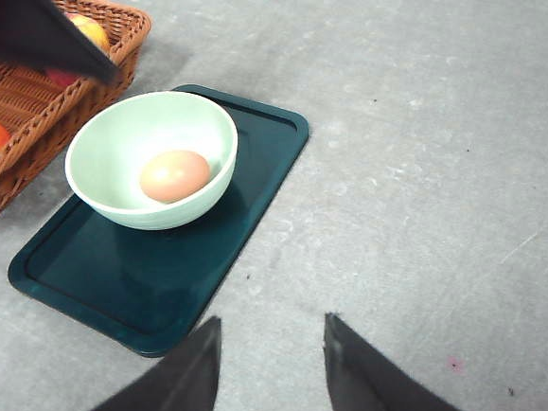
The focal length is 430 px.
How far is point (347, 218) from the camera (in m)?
0.367
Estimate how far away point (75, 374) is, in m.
0.301
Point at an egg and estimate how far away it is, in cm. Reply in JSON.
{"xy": [175, 174], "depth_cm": 34.9}
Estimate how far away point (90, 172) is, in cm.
34.3
